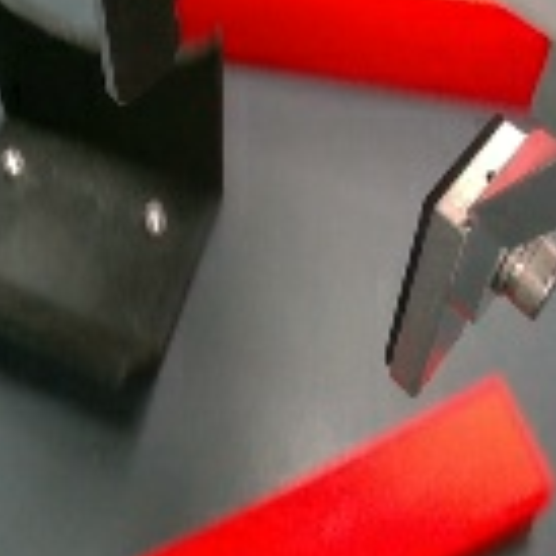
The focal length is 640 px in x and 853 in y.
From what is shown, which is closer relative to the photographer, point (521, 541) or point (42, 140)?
point (521, 541)

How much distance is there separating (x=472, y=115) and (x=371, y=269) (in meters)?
0.102

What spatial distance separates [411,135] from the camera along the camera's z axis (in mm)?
341

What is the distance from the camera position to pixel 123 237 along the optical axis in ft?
0.950

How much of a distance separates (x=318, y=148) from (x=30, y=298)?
155mm

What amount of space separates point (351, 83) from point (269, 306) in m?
0.122

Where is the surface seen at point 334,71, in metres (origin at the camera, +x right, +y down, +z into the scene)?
(0.031, -0.084, 0.351)

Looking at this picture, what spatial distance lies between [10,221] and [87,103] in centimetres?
5.5

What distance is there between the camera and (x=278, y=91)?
351mm

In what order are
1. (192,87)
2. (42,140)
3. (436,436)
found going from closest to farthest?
1. (436,436)
2. (192,87)
3. (42,140)

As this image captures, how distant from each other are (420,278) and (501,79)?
0.247 m

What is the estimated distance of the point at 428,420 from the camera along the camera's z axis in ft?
0.787

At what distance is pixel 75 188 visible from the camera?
301 millimetres

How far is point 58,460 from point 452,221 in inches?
7.44

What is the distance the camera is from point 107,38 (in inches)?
6.54

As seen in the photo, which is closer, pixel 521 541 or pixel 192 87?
pixel 521 541

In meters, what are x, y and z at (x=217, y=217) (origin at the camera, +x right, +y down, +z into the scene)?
(-0.030, -0.022, 0.308)

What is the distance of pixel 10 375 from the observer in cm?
26.2

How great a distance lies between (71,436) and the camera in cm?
25.1

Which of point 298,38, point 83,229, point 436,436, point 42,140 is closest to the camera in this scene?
point 436,436

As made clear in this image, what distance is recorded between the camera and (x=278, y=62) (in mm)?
353

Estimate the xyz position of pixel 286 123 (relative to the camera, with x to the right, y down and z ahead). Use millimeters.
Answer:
(4, -61, 340)
